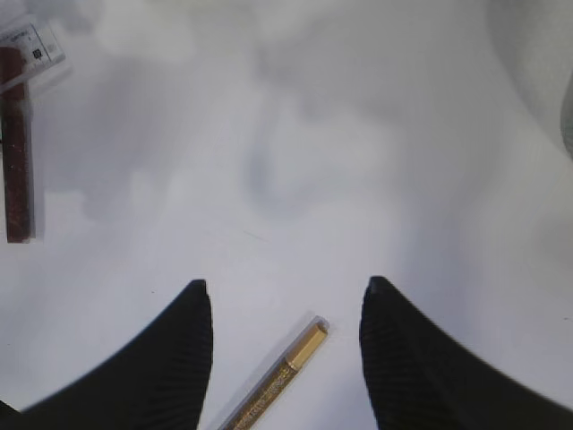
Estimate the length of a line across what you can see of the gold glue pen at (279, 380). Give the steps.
Actual span ≈ 1.5 cm
Opposite edges: (269, 372), (286, 386)
Span in the image = sqrt((286 - 269)^2 + (386 - 372)^2) = 22 px
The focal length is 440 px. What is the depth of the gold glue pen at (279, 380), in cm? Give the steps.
Depth = focal length * actual span / span in the image = 440 * 1.5 / 22 = 30.0 cm
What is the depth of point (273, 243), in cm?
30.3
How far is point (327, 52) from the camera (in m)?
0.286
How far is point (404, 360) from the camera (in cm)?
8.5
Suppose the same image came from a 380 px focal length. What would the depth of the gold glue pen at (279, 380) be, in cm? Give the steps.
Depth = focal length * actual span / span in the image = 380 * 1.5 / 22 = 25.9 cm
